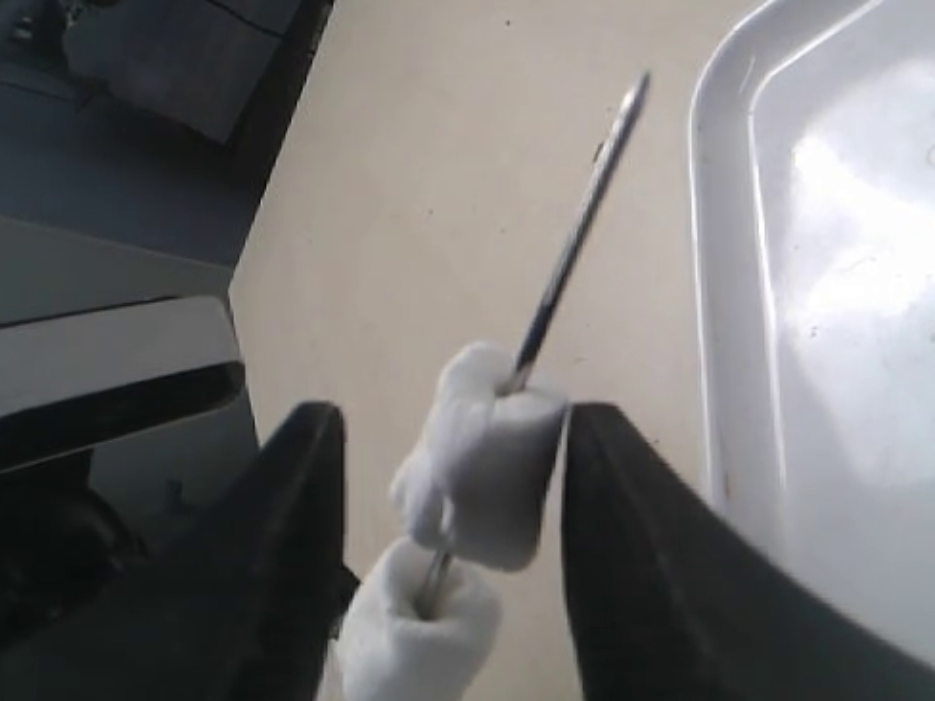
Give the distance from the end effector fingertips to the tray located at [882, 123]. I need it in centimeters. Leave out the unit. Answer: 15.7
